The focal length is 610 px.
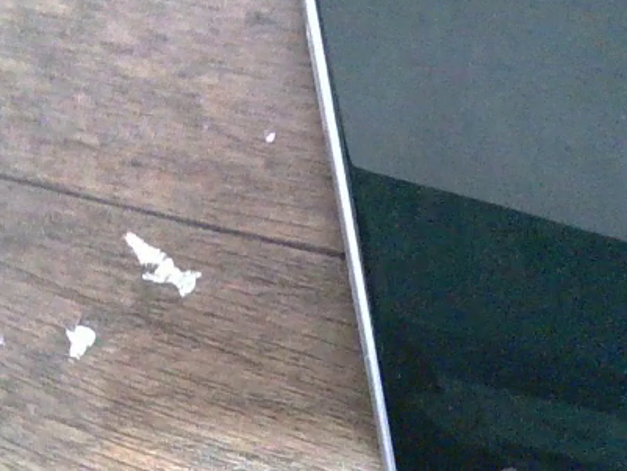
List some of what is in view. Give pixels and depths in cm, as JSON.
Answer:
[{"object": "phone", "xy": [552, 224], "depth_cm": 10.0}]

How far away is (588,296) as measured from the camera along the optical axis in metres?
0.099

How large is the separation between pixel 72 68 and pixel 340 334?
65 millimetres

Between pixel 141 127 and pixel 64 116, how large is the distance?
1.3cm

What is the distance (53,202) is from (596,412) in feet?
0.318

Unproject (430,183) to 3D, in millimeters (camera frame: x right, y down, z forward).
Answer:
(18, -8, 99)

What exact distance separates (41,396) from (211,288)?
3.6 cm

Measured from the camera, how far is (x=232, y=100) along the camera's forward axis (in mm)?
107

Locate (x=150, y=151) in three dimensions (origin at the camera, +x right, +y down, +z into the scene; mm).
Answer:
(-28, -14, 106)

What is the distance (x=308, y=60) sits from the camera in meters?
0.108

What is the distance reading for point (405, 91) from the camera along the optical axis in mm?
100

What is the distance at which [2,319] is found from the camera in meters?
0.103

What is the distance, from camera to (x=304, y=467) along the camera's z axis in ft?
0.344

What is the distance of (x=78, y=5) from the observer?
0.106m

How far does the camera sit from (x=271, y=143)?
10.7cm
